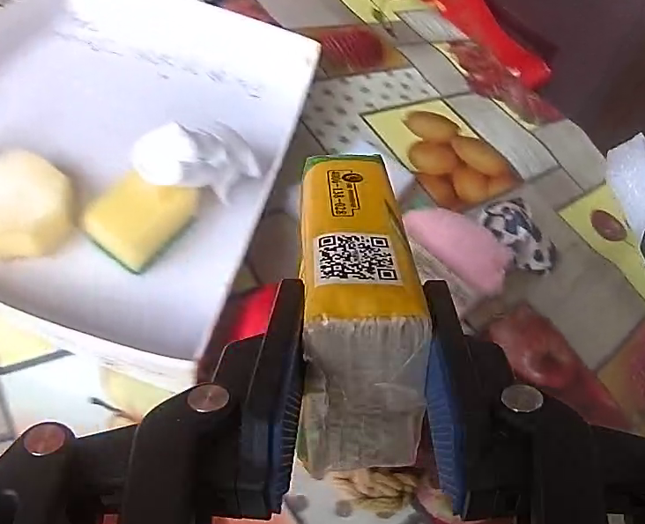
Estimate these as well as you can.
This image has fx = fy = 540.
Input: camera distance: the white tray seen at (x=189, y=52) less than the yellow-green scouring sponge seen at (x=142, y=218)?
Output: No
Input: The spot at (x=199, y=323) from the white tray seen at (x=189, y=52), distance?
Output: 25.7 cm
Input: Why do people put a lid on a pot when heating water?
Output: A lid traps heat and steam, so the water boils sooner.
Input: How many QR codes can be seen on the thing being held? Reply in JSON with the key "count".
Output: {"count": 1}
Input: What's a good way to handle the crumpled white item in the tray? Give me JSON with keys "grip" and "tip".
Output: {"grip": "light pinch", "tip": "Take hold of a raised fold and lift it slowly so the things beside it stay put."}
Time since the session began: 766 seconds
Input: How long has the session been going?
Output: 766 seconds
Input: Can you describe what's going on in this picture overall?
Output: A black two-fingered gripper is holding a small packet with a yellow wrapper above a table covered in a fruit-patterned cloth. To the left is a white tray with a few items in it, and more small objects lie on the table to the right.
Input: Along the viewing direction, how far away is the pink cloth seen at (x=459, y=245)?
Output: 32.2 cm
